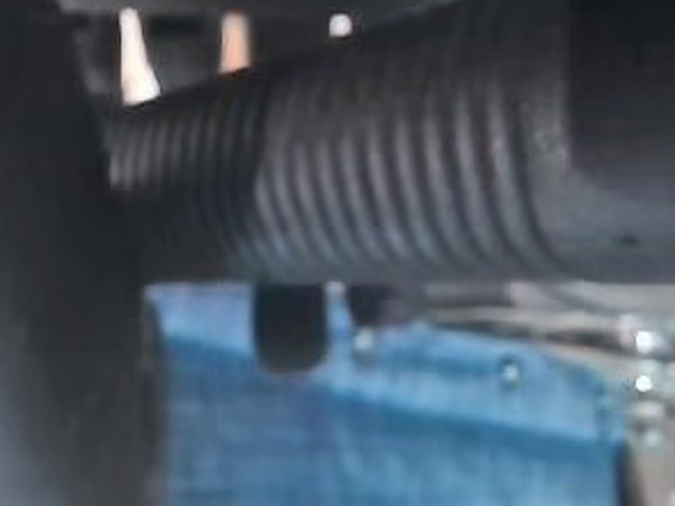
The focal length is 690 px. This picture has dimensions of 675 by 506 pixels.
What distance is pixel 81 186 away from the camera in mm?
82

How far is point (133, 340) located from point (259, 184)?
0.031 m

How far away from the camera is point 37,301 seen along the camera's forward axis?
0.077 m

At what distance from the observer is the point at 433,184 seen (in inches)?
3.21

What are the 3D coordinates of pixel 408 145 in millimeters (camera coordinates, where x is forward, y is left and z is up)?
(81, -8, 12)

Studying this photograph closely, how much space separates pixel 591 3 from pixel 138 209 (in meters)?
0.059

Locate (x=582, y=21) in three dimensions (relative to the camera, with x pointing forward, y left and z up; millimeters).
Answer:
(77, -25, 25)

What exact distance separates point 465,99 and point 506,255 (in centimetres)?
1.9

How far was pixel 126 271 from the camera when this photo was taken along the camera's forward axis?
93 mm

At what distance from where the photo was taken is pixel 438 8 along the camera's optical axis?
0.267 feet

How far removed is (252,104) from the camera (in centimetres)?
8.4

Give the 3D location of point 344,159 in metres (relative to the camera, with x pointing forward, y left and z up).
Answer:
(0.083, -0.001, 0.011)

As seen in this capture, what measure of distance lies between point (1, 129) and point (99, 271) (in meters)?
0.026

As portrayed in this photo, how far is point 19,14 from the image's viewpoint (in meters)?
0.068

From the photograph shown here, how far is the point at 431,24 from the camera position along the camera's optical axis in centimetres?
8.0

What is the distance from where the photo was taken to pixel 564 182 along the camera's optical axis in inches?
3.10

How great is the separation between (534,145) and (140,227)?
0.050 m
